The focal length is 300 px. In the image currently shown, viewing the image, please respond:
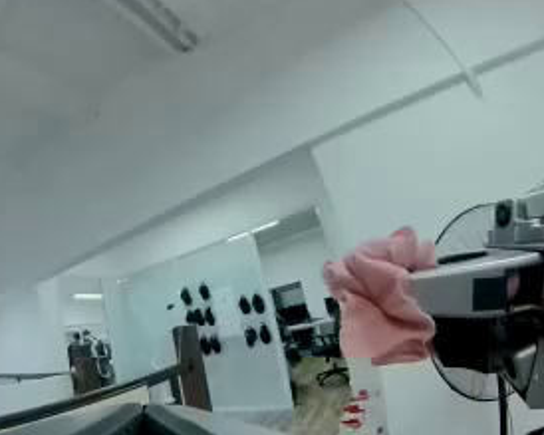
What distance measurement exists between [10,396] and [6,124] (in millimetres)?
2727

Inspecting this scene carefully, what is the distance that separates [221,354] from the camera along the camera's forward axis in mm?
3882

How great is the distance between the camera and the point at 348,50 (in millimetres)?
2103

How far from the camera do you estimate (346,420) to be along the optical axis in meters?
1.772

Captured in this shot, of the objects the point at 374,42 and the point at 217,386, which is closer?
the point at 374,42

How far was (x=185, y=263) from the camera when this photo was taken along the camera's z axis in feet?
14.337

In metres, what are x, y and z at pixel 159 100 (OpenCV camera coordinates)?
(-0.891, -1.043, 2.428)

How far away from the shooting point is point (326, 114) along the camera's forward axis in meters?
2.019

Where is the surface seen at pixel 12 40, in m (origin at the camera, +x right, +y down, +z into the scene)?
(-1.864, -1.558, 1.647)

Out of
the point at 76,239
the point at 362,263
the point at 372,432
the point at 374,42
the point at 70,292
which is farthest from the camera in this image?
the point at 70,292

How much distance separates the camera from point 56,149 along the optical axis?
2.716 metres

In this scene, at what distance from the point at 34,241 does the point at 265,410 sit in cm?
360.2

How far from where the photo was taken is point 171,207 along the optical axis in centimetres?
215.9

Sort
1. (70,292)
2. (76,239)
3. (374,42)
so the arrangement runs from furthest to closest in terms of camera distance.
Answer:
1. (70,292)
2. (76,239)
3. (374,42)

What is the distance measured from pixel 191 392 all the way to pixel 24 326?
288.0 centimetres

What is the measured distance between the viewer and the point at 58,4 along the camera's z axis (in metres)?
1.681

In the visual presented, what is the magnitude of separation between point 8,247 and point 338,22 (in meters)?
4.126

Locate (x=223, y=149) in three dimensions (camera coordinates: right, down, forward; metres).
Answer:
(-0.324, -0.482, 2.146)

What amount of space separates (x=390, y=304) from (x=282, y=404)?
4.088m

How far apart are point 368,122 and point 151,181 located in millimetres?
1594

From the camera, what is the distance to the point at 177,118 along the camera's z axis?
2.331m

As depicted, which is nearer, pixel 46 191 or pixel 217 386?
pixel 46 191
